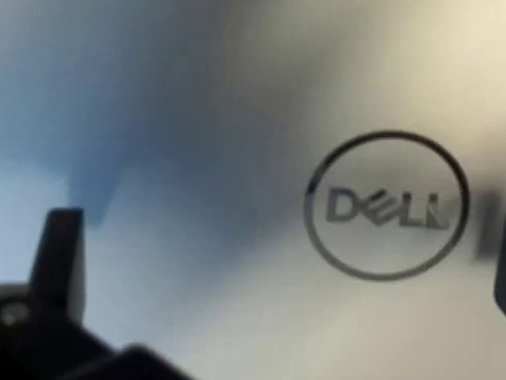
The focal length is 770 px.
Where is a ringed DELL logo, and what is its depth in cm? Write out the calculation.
Pixel: (388, 188)
Opposite edges: (303, 205), (470, 205)
Span in the image = 470 - 303 = 167 px
True span ≈ 3.7 cm
Distance from the camera = focal length * true span / span in the image = 770 * 3.7 / 167 = 17.1 cm
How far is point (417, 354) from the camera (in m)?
0.178
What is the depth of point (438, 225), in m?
0.171
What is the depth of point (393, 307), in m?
0.176
